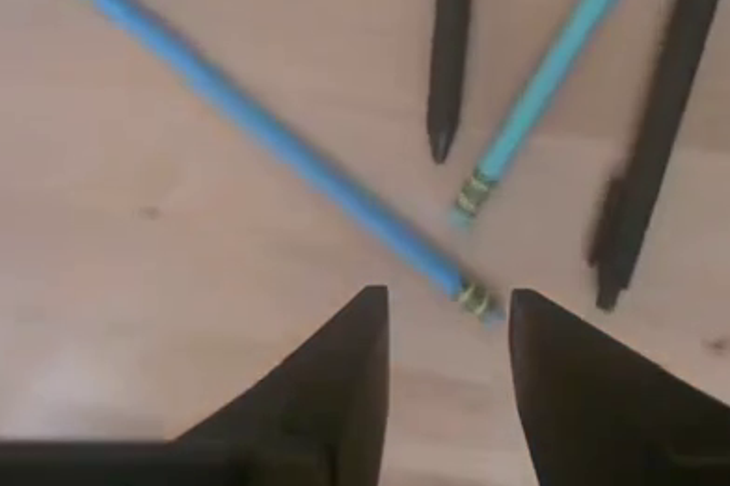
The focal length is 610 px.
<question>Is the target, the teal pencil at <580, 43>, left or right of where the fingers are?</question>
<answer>Right</answer>
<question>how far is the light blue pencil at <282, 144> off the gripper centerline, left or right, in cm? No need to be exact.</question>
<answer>5cm left</answer>
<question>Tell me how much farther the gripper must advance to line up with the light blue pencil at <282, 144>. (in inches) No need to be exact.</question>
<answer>4in</answer>
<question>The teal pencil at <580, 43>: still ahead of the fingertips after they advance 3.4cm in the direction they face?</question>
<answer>Yes</answer>
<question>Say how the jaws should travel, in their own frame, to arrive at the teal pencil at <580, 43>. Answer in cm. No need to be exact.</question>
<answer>4cm right; 4cm up; 8cm forward</answer>
